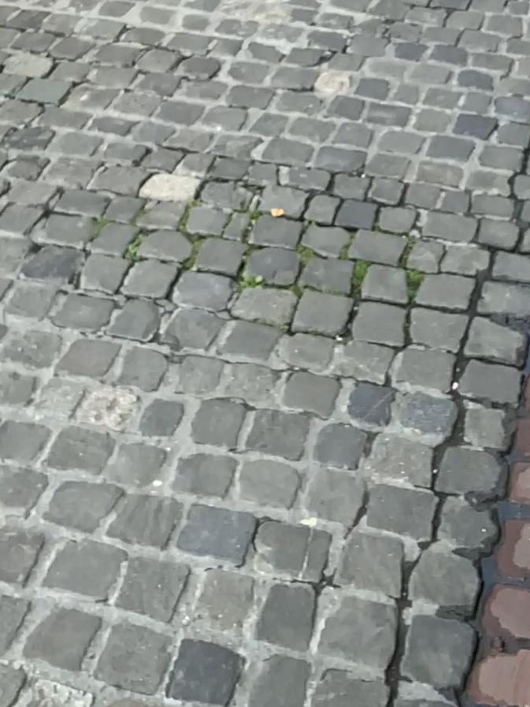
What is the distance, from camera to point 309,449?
2036 millimetres

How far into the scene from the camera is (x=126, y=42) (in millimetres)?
3076

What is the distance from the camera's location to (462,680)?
1.72 meters

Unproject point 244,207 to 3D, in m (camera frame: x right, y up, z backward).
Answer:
(-0.04, 0.29, -2.53)

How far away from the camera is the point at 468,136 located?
2733 millimetres

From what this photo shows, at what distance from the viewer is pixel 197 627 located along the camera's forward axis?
1782 millimetres

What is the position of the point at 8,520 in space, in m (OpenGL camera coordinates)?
(-0.38, -0.24, -1.92)

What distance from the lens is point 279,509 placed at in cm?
194

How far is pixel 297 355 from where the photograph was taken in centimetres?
220

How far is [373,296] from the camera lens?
232 centimetres

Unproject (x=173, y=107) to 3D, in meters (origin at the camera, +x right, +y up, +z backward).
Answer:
(-0.21, 0.56, -2.84)

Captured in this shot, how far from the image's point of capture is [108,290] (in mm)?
2333
